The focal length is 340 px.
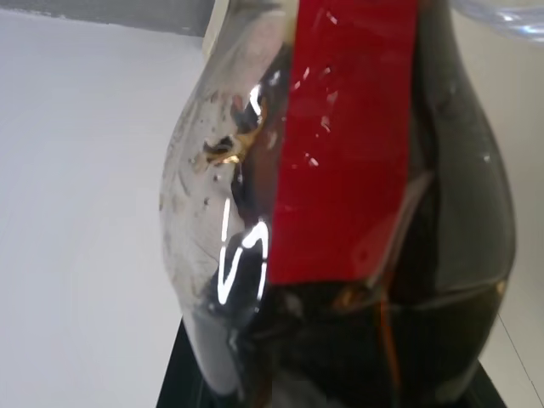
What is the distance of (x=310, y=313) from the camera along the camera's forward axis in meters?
0.063

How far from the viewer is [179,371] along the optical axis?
0.061 metres

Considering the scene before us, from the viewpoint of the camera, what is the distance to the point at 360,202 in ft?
0.285

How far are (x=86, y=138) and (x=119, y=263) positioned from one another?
25.1cm

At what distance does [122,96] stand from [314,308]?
0.726 m

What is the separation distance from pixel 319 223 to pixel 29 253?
1.702 feet

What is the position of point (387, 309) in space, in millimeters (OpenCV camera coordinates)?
(22, 19, 62)

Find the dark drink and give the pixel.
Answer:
[442, 205]

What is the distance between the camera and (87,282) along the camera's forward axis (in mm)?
473

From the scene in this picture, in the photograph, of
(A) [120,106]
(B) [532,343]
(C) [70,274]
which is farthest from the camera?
(A) [120,106]

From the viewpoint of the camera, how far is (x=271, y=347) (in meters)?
0.063

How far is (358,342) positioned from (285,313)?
1.4 cm

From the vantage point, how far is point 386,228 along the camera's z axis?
89 mm

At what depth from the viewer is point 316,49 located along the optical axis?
0.328ft

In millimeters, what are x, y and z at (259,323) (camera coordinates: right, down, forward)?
(-2, 23, 66)

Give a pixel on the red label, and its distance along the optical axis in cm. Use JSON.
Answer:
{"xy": [348, 135], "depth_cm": 9.1}

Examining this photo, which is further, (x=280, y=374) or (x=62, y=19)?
(x=62, y=19)

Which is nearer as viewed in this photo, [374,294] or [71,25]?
[374,294]

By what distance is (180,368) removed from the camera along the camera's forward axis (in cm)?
6.2
